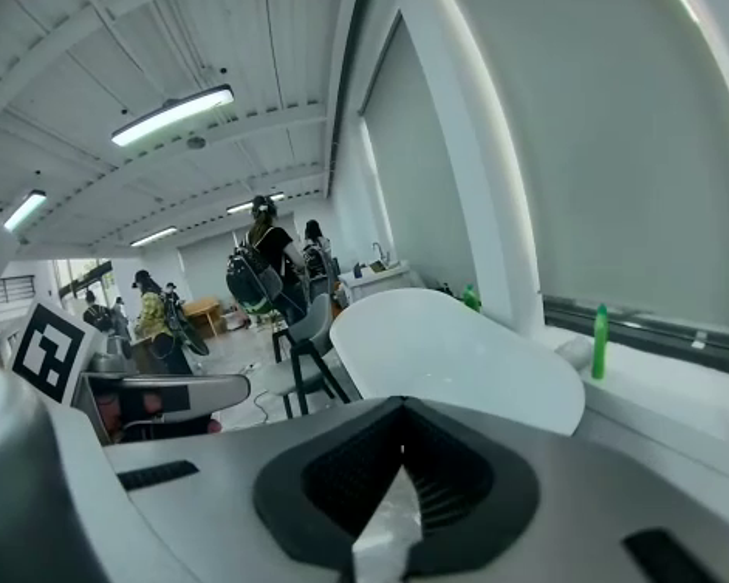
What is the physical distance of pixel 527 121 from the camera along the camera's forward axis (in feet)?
1.980

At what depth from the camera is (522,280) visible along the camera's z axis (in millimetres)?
806

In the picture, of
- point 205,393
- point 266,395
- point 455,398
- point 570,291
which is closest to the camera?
point 205,393

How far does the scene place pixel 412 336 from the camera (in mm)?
1328

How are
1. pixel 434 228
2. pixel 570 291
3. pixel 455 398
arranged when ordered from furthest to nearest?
1. pixel 434 228
2. pixel 455 398
3. pixel 570 291

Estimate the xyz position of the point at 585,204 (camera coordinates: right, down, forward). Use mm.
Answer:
(683, -277, 512)

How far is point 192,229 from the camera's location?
421.4 cm

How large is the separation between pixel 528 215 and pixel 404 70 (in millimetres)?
1339

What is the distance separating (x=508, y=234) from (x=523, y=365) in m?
0.496

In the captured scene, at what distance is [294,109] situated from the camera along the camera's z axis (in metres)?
2.238

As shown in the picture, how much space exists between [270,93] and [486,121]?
2317 millimetres

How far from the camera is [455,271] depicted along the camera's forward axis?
1422mm

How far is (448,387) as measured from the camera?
1125mm

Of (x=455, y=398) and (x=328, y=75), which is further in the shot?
(x=328, y=75)

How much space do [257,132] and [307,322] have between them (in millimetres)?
2248

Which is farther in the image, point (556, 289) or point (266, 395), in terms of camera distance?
point (266, 395)

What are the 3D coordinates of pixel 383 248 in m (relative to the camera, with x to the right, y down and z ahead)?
(0.190, -0.458, 2.437)

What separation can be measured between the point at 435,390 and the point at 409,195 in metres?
1.421

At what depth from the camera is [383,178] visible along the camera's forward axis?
217.1 centimetres

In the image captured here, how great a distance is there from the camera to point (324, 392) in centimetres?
168.6

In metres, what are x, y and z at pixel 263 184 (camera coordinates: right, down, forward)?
(-1.853, -1.896, 3.938)

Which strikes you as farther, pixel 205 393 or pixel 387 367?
pixel 387 367

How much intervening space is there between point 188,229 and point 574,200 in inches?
223.56
